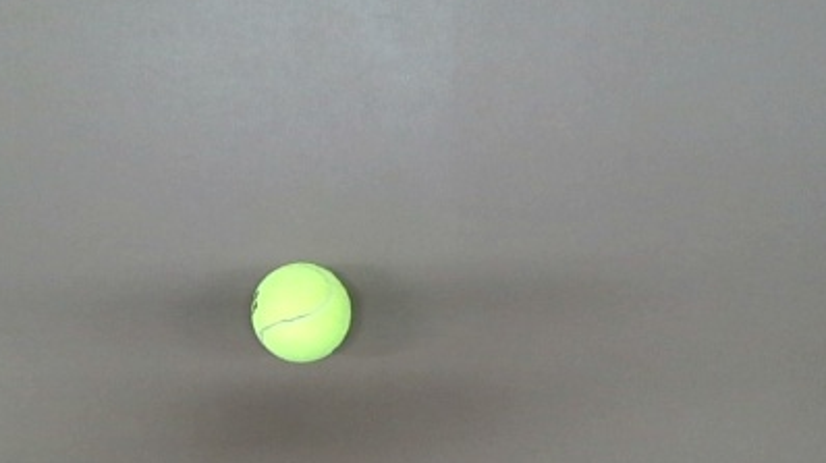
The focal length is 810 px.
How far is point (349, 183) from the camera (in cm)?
54.5
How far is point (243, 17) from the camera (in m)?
0.528
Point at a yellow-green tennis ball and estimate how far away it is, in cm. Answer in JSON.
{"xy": [301, 302], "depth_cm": 50.0}
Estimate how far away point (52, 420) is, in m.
0.575
